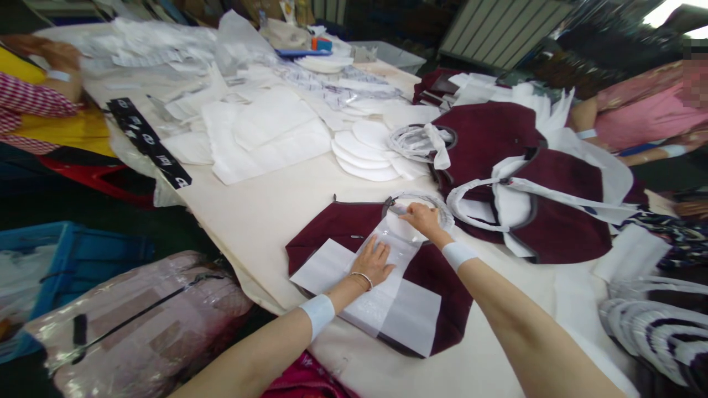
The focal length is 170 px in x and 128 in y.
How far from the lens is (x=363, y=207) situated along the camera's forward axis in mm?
530

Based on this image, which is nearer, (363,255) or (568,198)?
(363,255)

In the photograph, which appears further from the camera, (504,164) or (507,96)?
(507,96)

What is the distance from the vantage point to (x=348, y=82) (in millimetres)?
1018

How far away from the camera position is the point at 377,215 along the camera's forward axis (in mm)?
534

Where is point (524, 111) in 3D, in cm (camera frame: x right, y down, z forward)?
(62.9, -42.2, 63.9)

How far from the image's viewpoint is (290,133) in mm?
624

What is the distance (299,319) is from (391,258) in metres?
0.28

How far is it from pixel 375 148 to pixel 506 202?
0.52 metres

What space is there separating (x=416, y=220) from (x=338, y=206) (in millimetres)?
225

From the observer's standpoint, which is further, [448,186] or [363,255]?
[448,186]

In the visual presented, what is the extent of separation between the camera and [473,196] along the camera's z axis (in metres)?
0.63

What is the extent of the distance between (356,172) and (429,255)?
43.2 centimetres

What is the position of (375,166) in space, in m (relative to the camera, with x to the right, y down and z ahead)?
(0.078, -0.156, 0.656)

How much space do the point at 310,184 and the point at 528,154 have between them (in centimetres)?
72.9

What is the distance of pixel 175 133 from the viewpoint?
61.1 cm

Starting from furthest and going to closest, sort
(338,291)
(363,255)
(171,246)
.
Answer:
(171,246) > (363,255) > (338,291)

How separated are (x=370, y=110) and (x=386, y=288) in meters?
0.95

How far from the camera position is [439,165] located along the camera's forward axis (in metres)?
0.56

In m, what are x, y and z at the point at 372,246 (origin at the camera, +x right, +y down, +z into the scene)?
(0.047, 0.177, 0.471)

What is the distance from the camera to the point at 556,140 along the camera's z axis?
695mm

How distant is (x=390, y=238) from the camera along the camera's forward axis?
1.634 feet

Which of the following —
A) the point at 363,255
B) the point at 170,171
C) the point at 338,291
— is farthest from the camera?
the point at 170,171
